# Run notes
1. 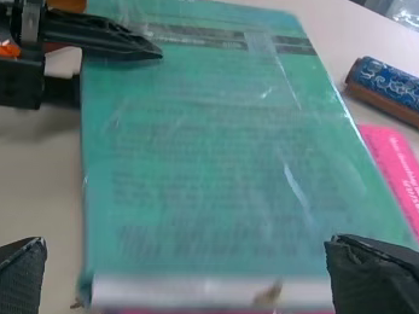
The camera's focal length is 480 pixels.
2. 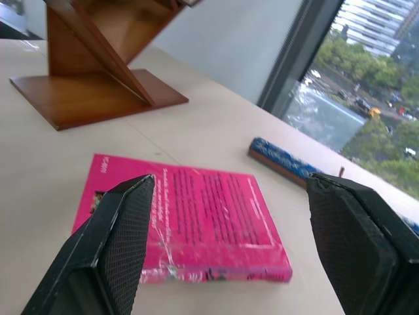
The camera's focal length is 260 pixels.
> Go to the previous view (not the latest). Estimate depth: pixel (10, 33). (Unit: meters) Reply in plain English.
Its depth is about 0.247 m.
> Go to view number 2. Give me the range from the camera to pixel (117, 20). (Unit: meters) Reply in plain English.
I'd estimate 0.407 m.
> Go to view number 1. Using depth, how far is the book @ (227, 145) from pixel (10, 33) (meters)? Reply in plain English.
That's roughly 0.130 m.
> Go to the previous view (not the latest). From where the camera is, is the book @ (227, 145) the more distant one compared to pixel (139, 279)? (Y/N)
Y
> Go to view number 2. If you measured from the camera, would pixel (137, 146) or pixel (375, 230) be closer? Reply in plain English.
Pixel (375, 230) is closest.
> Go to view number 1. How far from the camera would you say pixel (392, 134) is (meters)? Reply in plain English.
Its depth is about 0.381 m.
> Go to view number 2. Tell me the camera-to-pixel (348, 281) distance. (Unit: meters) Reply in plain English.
0.070 m or so.
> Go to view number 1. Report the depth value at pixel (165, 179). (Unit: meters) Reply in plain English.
0.218 m, roughly.
